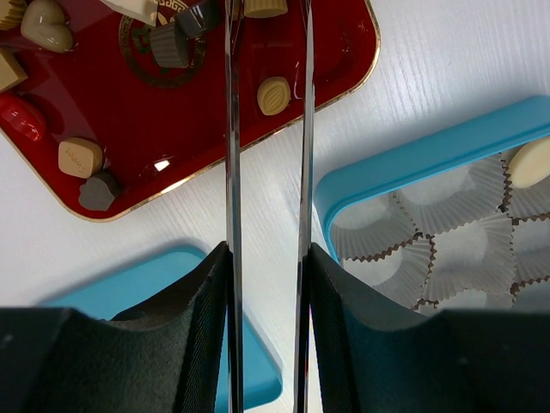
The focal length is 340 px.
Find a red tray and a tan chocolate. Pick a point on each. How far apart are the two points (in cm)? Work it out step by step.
Red tray: at (104, 92), depth ≈ 22.5 cm
Tan chocolate: at (81, 155), depth ≈ 23.0 cm
Offset across the image ≈ 4.5 cm
Depth offset = 23.0 - 22.5 = 0.5 cm
Straight-line distance = √(offset across the image² + depth offset²) = √(4.5² + 0.5²) = 4.5 cm
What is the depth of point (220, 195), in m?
0.255
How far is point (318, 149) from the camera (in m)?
0.241
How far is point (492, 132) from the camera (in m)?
0.200
